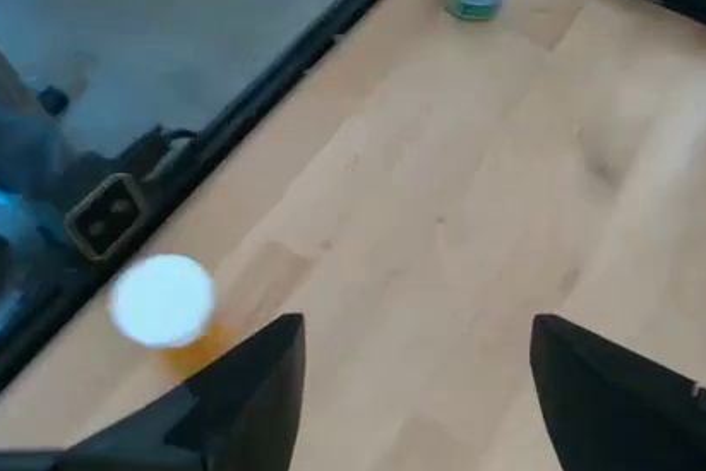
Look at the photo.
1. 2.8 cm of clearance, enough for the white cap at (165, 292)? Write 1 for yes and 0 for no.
0
